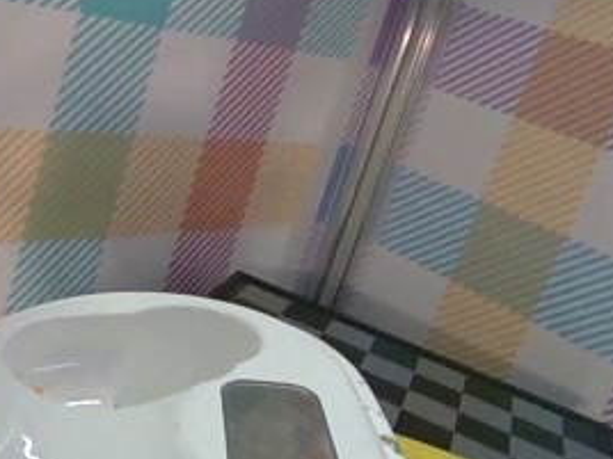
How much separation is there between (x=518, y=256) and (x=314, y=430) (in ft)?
2.841

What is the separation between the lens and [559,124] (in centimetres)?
89.0

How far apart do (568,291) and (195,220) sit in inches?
13.91

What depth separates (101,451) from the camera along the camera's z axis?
0.067m

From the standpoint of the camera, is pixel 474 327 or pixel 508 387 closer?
pixel 508 387

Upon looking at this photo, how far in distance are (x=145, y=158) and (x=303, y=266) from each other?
0.316 metres

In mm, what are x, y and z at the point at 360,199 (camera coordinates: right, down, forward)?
(54, -33, 981)

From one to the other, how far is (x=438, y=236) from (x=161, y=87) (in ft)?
1.238

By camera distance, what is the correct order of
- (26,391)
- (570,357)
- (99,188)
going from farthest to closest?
(570,357), (99,188), (26,391)

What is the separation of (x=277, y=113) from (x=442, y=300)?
269mm

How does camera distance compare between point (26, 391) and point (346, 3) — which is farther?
point (346, 3)

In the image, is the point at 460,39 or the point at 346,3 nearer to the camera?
the point at 346,3

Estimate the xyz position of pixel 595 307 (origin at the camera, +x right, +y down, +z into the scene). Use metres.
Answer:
(0.257, 0.068, 0.881)

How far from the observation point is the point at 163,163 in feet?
2.429

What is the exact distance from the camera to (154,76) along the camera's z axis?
0.691 metres

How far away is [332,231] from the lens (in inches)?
39.22

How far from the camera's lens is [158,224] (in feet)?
2.517

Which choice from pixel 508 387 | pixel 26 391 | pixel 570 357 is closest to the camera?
pixel 26 391

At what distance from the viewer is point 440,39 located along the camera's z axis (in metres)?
0.943

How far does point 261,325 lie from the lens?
0.296 feet

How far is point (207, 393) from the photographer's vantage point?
0.252 ft

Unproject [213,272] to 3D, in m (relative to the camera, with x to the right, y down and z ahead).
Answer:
(-0.090, 0.041, 0.865)

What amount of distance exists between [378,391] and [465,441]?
0.071 meters
